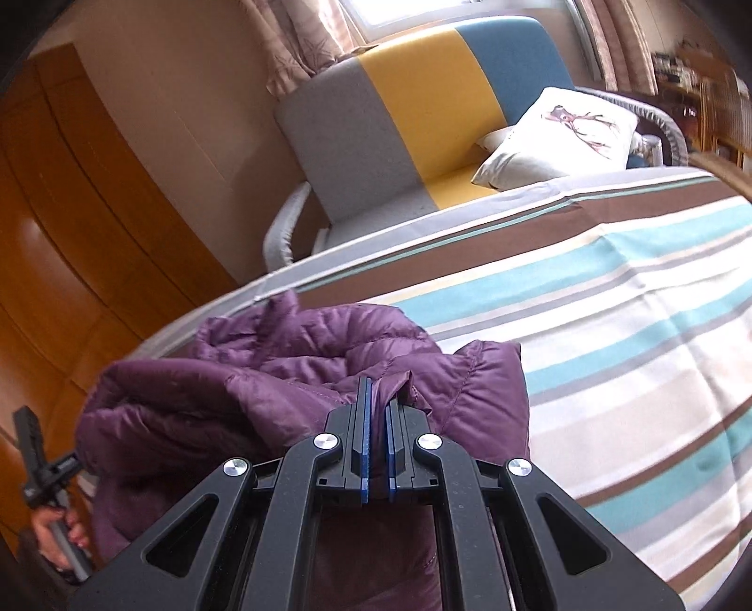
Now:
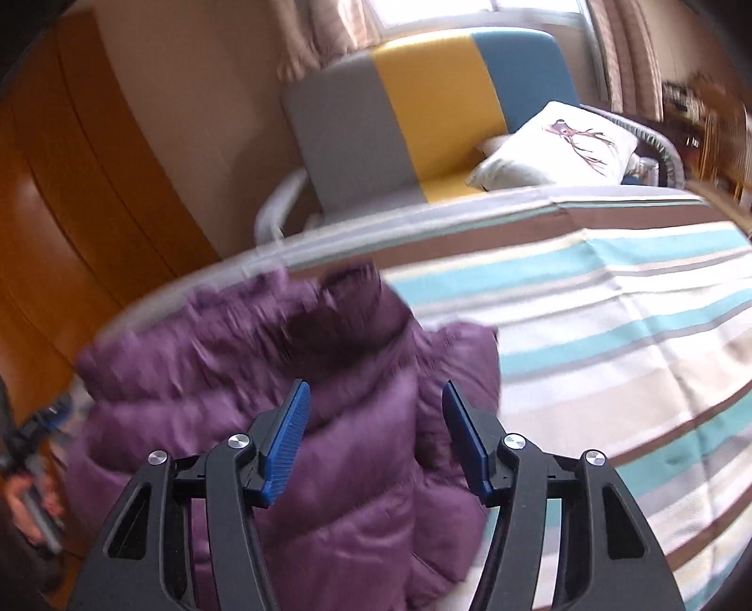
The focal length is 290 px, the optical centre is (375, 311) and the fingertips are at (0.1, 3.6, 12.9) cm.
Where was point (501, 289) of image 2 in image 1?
[522, 299]
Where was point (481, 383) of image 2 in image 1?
[509, 411]
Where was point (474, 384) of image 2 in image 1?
[502, 413]
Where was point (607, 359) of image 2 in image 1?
[635, 366]
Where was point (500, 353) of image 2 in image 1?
[525, 371]
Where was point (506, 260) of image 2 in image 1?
[524, 265]
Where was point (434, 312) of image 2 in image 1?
[457, 330]
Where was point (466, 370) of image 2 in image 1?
[492, 399]
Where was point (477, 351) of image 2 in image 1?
[501, 374]
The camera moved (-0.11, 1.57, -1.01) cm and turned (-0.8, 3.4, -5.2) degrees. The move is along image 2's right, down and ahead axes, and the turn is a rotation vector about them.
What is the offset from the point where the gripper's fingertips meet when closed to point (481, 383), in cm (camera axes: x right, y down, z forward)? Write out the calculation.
In image 1: (509, 411)
Lens distortion: too large to triangulate
Estimated depth ≈ 14.0 cm
Right of the camera ≈ 5.5 cm
Down from the camera ≈ 3.7 cm
Offset = (right, down, depth) - fingertips = (5.5, 3.7, 14.0) - (0.1, 3.6, 12.9) = (5.4, 0.1, 1.1) cm
Would closing now pinch that exact spot? no
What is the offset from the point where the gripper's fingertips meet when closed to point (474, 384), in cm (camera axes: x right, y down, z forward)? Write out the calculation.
In image 1: (502, 413)
Lens distortion: too large to triangulate
Estimated depth ≈ 14.0 cm
Right of the camera ≈ 5.1 cm
Down from the camera ≈ 3.7 cm
Offset = (right, down, depth) - fingertips = (5.1, 3.7, 14.0) - (0.1, 3.6, 12.9) = (5.0, 0.1, 1.1) cm
Would closing now pinch that exact spot? maybe
